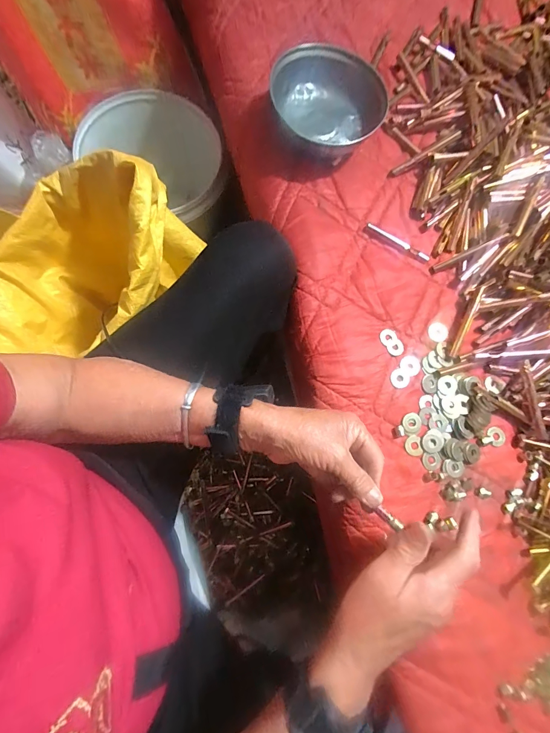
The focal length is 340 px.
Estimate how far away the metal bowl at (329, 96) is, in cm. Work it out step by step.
Edges: (329, 45), (329, 163)
True span ≈ 14.7 cm
Span in the image = 163 - 45 = 118 px
Depth = focal length * true span / span in the image = 340 * 14.7 / 118 = 42.4 cm
